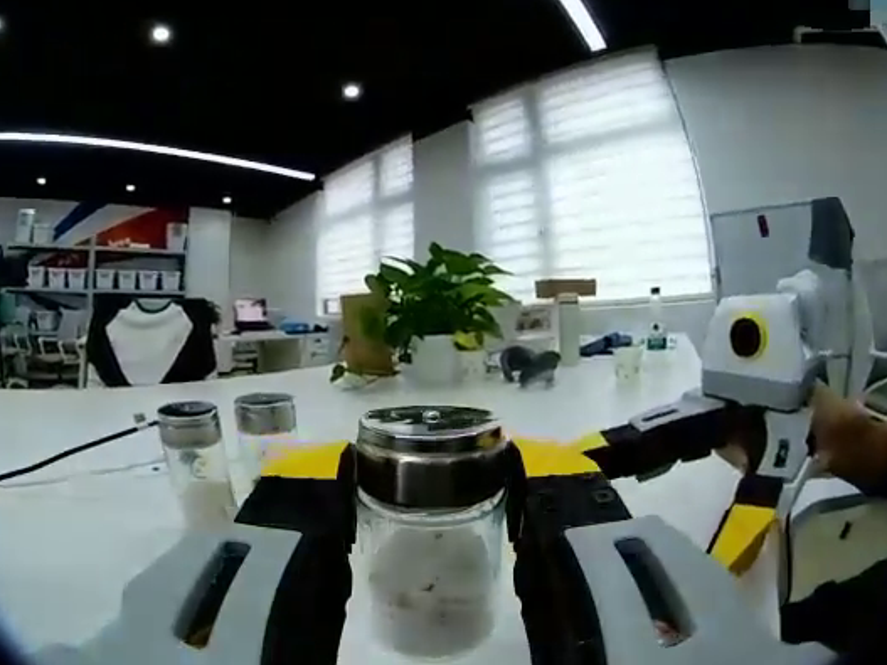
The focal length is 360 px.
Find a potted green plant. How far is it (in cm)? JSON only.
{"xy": [440, 307], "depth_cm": 86.5}
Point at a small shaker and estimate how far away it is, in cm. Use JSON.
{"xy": [189, 425], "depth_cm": 19.9}
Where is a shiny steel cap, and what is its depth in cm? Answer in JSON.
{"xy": [435, 458], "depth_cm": 8.5}
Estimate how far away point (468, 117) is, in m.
2.807
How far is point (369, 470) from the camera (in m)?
0.090
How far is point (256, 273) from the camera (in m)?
4.905
